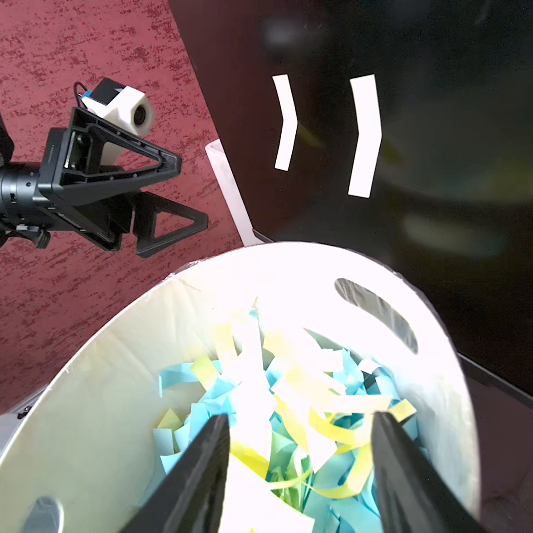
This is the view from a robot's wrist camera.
the narrow yellow sticky note at (205, 371) distance from fingertips: 9.4 inches
